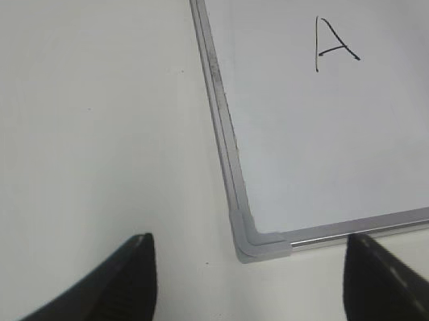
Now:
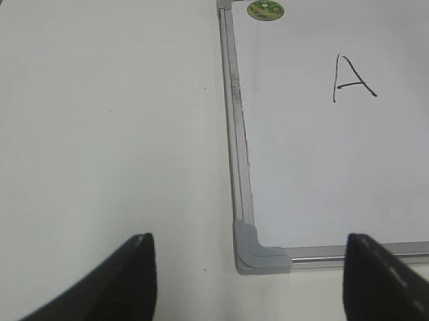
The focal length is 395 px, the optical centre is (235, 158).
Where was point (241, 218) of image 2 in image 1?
[236, 207]
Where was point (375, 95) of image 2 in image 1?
[358, 58]
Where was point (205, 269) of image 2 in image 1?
[206, 264]
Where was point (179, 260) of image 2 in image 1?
[179, 258]
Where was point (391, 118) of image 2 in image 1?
[377, 81]
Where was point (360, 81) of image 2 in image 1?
[341, 45]
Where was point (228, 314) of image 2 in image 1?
[234, 306]
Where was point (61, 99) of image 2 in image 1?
[34, 102]
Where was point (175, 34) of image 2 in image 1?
[143, 14]
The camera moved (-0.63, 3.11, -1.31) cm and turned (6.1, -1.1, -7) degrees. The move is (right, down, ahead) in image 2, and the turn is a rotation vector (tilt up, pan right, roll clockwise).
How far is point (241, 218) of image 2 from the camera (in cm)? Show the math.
Match in image 1: (236, 207)
Lens distortion: small
Without the rotation = (236, 207) rotated by (-6.1, 1.1, 7) degrees = (235, 251)
Parallax in y = 251 - 218 = 33 px
Pixels from centre = 251 - 158 = 93 px
Depth = (focal length × move down - pixels from centre × move ahead) / parallax = (395 × 3.11 - 93 × (-1.31)) / 33 = (1228.45 - (-121.83)) / 33 = 1350.28 / 33 = 40.9 cm
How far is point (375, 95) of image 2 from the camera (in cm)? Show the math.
Match in image 1: (358, 58)
Lens distortion: small
Without the rotation = (358, 58) rotated by (-6.1, 1.1, 7) degrees = (373, 117)
Parallax in y = 117 - 95 = 22 px
Pixels from centre = 117 - 158 = -41 px
Depth = (focal length × move down - pixels from centre × move ahead) / parallax = (395 × 3.11 - (-41) × (-1.31)) / 22 = (1228.45 - 53.71) / 22 = 1174.74 / 22 = 53.4 cm
